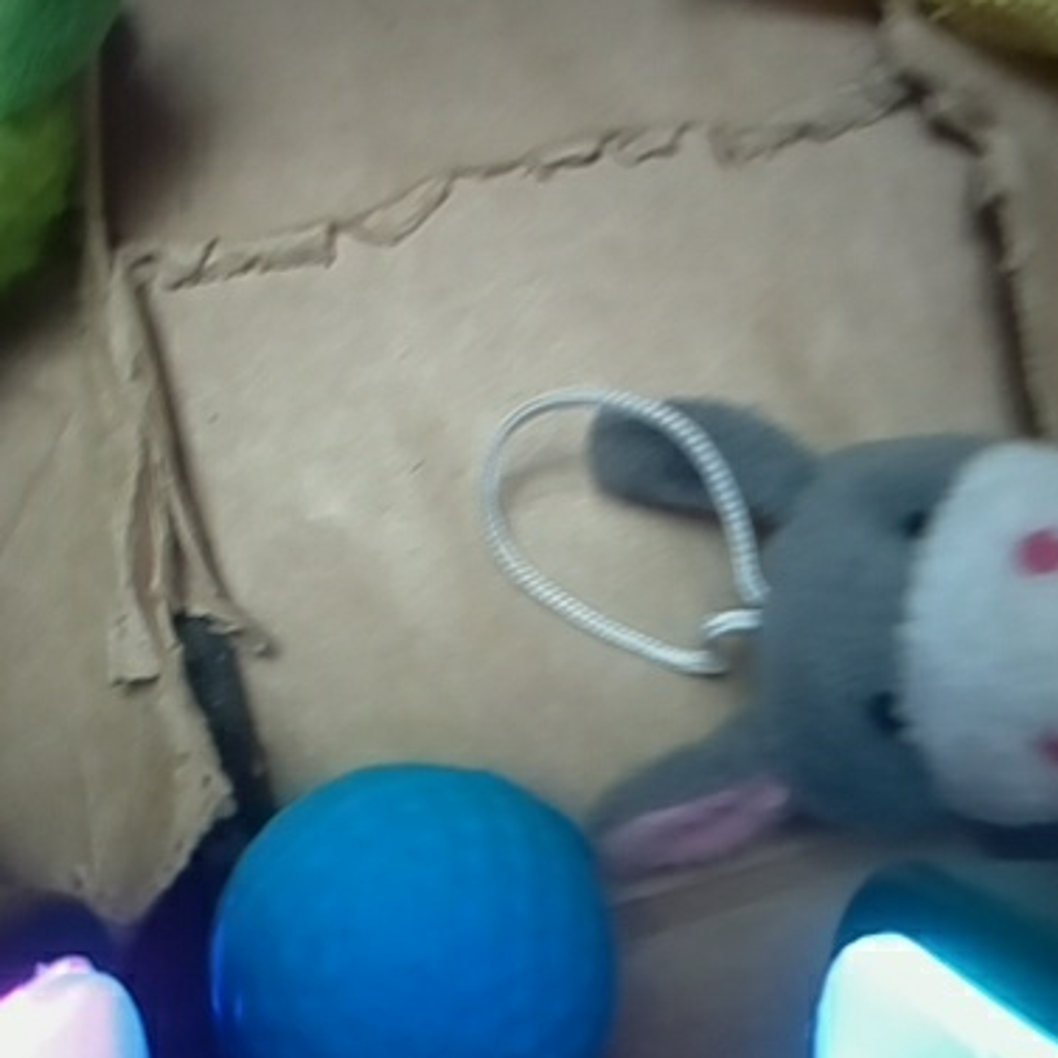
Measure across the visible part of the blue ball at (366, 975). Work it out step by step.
True span ≈ 3.8 cm
Edge pixels: (214, 975), (613, 975)
Span in the image = 613 - 214 = 399 px
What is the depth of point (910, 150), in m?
0.113
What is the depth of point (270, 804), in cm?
11.3
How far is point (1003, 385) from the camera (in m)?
0.111
